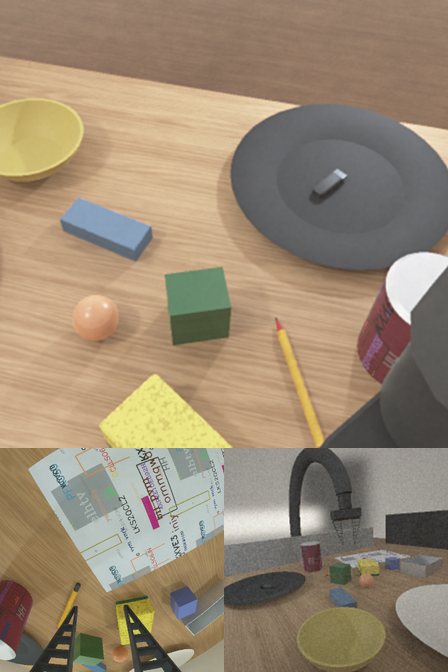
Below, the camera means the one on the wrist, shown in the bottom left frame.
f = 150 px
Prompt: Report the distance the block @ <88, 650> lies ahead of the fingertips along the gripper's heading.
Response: 1.9 in

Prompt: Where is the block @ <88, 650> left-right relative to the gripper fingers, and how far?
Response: 0.8 in left

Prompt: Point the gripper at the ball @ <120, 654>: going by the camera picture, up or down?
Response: Down

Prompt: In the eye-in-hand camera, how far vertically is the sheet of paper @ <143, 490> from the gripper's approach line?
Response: 4.0 in up

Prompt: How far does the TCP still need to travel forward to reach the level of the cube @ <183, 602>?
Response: 2.3 in

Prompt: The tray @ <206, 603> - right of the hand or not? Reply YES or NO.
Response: YES

